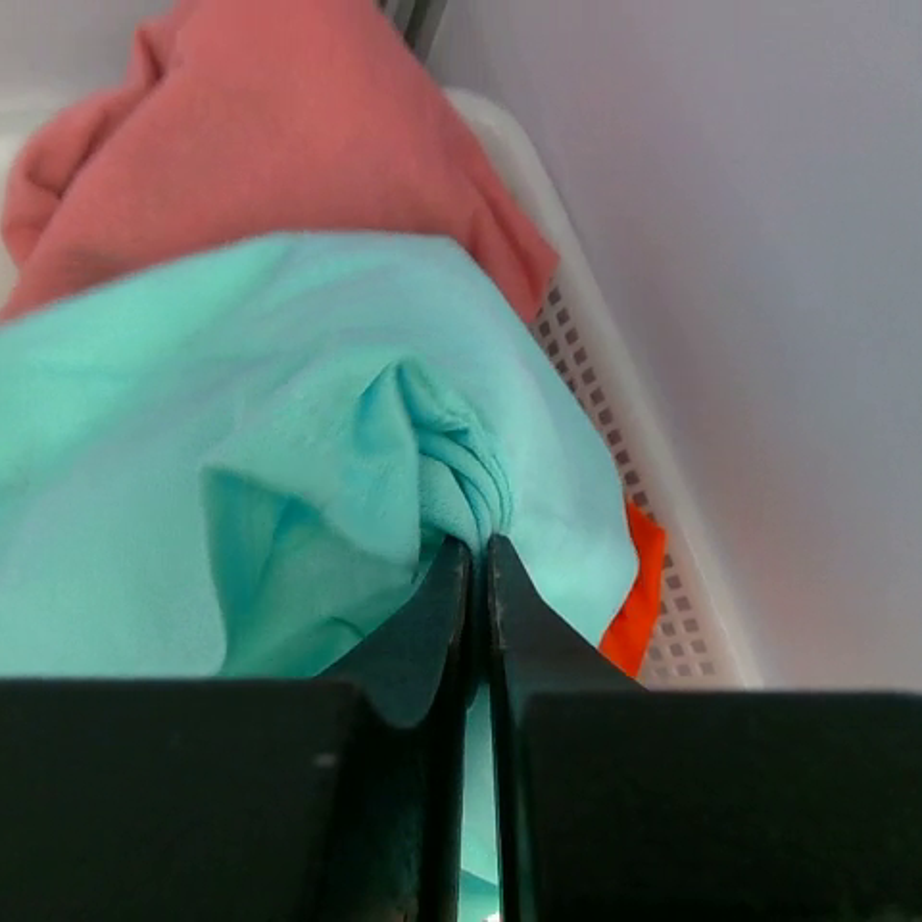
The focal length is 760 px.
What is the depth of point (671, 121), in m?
0.289
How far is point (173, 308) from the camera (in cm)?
18.3
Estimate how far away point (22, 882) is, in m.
0.029
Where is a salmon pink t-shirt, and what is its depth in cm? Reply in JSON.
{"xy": [256, 135], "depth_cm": 25.0}
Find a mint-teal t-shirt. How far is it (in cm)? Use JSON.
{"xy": [256, 442], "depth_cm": 14.6}
